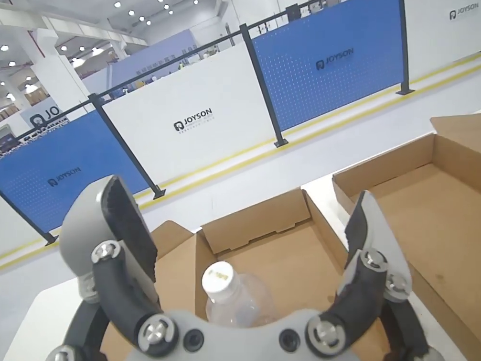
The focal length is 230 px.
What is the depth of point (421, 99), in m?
2.170
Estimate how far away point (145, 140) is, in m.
2.360
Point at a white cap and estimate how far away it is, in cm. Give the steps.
Location: (219, 279)
Edge pixels: (209, 266), (230, 296)
Size in pixels = sqrt((230 - 209)^2 + (296 - 266)^2) = 37 px
Actual size ≈ 3.1 cm
Distance = focal length * actual size / size in pixels = 230 * 3.1 / 37 = 19.3 cm
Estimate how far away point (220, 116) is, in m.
2.351
